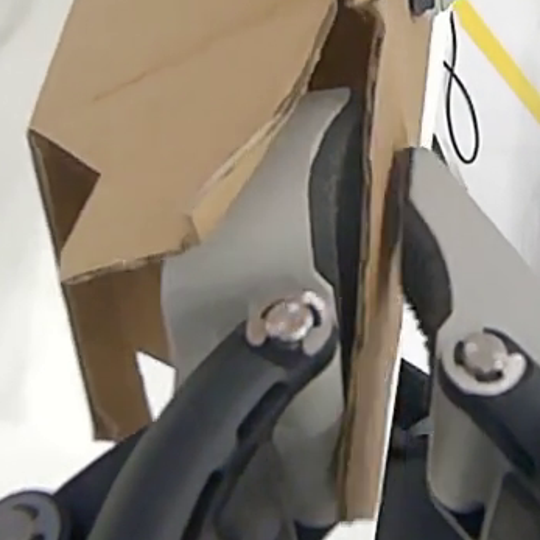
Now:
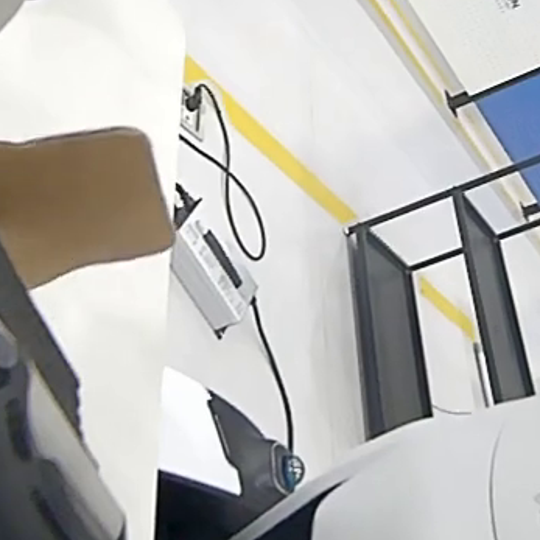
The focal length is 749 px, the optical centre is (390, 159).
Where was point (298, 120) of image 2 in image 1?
[524, 32]
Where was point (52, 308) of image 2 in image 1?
hidden
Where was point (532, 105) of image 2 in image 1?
out of view
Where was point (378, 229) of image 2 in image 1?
out of view
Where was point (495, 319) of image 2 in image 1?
out of view
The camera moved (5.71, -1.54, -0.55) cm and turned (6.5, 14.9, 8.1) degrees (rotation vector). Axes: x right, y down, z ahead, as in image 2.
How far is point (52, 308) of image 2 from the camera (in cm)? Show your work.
In image 1: hidden, so can't triangulate
Depth: about 41.8 cm
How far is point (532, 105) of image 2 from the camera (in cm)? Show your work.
In image 1: out of view, so can't triangulate
Depth: about 406.9 cm
